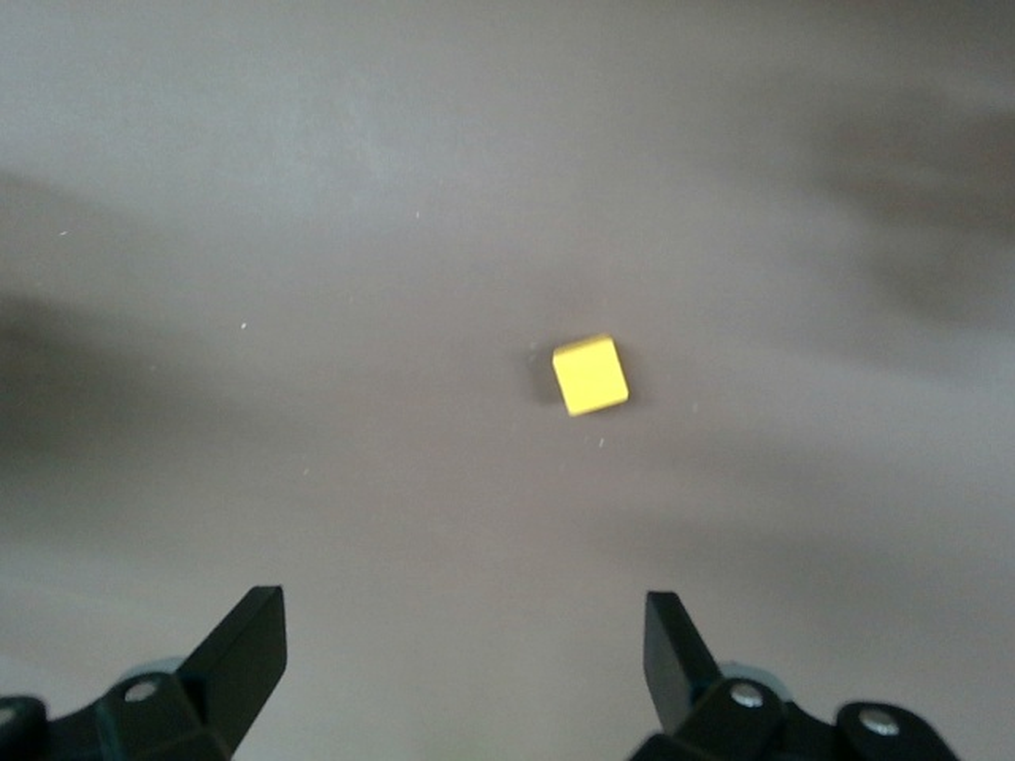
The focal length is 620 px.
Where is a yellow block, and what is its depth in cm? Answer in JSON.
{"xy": [587, 365], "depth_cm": 49.3}
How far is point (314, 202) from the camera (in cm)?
53.3
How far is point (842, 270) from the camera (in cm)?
50.1
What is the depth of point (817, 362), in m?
0.516
